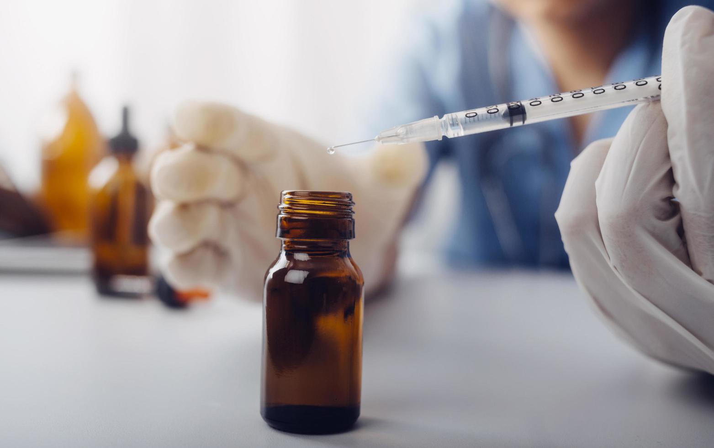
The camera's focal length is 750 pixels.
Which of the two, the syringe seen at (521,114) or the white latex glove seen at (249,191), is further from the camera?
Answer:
white latex glove
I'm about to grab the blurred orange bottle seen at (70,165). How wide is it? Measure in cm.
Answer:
4.0
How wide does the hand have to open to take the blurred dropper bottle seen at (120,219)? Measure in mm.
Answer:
30
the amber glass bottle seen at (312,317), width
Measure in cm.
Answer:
3.0
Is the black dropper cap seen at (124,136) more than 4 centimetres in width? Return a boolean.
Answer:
false
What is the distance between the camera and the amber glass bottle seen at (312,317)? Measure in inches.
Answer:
9.0
